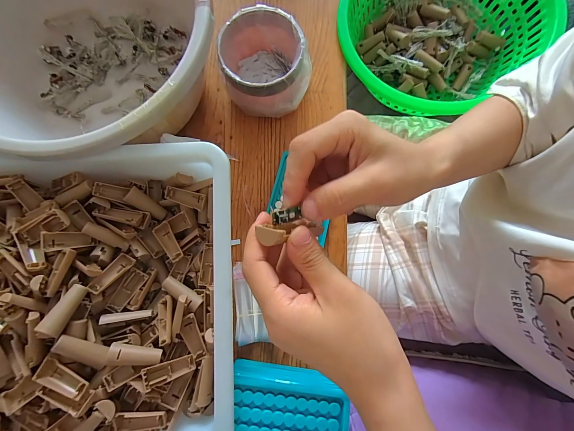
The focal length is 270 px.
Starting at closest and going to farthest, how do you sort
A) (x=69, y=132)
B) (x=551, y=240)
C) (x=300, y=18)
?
(x=551, y=240)
(x=69, y=132)
(x=300, y=18)

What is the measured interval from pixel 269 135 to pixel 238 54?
133mm

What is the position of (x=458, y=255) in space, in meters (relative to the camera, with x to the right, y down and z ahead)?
(0.226, 0.053, 0.361)

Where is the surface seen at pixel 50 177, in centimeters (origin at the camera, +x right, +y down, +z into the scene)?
(-28.1, -4.5, 32.6)

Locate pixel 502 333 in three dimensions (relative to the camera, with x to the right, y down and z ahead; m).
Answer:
(0.233, 0.127, 0.297)

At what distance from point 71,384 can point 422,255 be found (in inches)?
17.25

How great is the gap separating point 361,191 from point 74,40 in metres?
0.541

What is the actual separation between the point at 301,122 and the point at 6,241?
0.400 meters

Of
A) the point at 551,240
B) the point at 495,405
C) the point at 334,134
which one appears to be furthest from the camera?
the point at 495,405

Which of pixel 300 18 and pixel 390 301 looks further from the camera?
pixel 300 18

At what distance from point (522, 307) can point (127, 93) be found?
567 millimetres

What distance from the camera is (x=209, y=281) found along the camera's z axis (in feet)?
1.055

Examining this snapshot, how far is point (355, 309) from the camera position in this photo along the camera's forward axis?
151 mm

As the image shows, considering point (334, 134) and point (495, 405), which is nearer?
point (334, 134)

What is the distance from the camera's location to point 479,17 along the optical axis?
0.496 m

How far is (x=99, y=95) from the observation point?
0.428m

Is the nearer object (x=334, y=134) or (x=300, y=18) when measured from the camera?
(x=334, y=134)

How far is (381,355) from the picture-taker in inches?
5.68

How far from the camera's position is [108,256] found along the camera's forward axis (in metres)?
0.314

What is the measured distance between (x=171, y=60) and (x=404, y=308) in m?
0.515

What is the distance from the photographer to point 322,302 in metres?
0.154

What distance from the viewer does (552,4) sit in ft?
1.335

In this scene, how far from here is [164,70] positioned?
43.0cm
